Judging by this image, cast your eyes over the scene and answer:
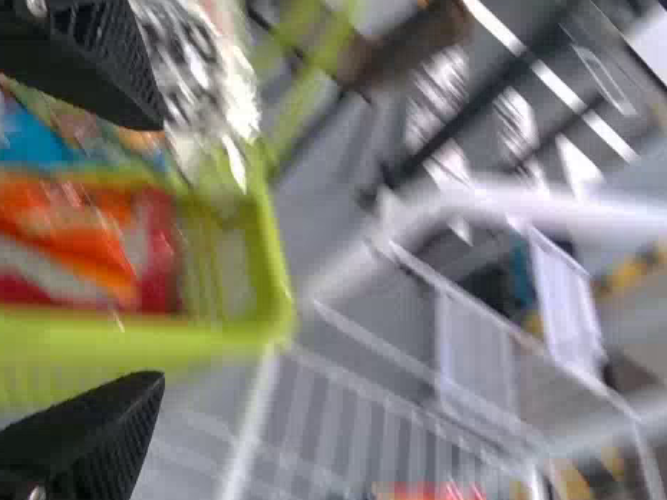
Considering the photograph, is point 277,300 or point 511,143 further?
point 511,143

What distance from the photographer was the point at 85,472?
0.123 m

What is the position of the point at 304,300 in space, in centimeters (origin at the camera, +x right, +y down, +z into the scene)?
(-1.7, 3.1, 34.7)

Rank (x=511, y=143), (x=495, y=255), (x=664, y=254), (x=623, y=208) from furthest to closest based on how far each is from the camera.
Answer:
1. (x=511, y=143)
2. (x=495, y=255)
3. (x=664, y=254)
4. (x=623, y=208)

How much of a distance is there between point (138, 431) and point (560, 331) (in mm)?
1641

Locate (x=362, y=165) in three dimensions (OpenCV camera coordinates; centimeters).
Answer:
(12.1, -34.8, 232.2)

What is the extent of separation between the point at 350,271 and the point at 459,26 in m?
1.499

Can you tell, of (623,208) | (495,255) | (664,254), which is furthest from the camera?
(495,255)

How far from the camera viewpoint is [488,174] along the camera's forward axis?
9.982 ft

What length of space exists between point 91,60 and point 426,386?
184.0cm

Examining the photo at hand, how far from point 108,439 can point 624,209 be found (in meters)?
0.252

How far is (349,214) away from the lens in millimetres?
2102

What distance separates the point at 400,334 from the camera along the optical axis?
1.927 metres

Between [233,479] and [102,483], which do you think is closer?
[102,483]

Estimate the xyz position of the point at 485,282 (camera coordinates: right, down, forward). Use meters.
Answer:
(0.652, 0.142, 2.383)

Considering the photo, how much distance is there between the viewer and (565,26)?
1.662 metres

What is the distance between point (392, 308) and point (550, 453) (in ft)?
5.057

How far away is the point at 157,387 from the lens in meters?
0.155

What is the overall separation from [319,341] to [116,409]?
1.571 meters

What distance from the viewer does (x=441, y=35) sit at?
5.193 feet

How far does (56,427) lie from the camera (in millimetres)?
125

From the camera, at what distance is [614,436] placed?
15.91 inches

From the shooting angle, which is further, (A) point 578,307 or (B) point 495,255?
(B) point 495,255
